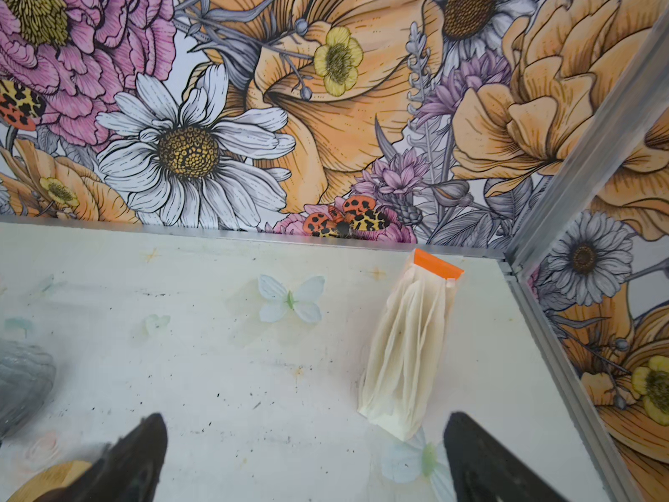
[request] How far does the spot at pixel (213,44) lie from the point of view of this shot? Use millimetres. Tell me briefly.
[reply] Roughly 347 mm from the viewpoint.
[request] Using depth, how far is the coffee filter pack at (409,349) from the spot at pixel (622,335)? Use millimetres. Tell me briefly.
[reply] Around 293 mm.
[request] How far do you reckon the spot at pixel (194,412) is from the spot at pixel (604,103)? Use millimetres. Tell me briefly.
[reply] 596 mm
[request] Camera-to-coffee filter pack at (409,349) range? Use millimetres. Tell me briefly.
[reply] Approximately 273 mm.
